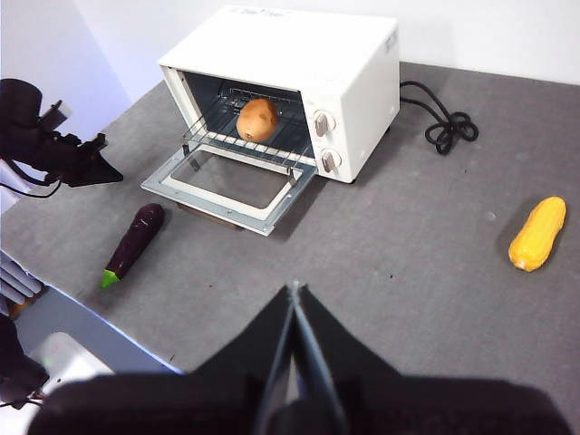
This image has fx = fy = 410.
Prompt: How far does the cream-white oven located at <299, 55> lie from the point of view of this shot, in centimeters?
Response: 63.0 centimeters

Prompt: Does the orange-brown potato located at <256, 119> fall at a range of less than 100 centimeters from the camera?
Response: Yep

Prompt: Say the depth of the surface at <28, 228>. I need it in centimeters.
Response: 80.3 centimeters

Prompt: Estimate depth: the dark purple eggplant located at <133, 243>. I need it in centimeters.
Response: 68.9 centimeters

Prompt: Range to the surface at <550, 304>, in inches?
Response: 20.8 inches

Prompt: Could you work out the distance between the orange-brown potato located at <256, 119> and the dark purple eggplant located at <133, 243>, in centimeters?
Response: 29.3 centimeters

